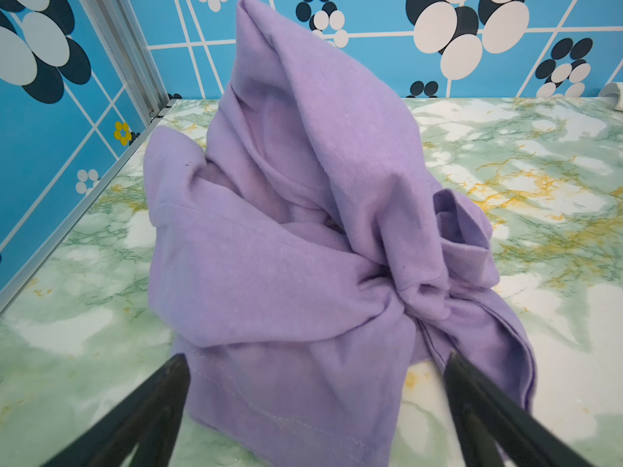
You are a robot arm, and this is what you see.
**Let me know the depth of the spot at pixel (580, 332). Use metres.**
0.175

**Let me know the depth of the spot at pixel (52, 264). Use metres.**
0.212

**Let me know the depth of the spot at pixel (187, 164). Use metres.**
0.141

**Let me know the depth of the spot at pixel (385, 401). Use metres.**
0.135

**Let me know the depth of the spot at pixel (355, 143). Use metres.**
0.110

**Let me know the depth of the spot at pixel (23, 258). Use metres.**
0.264

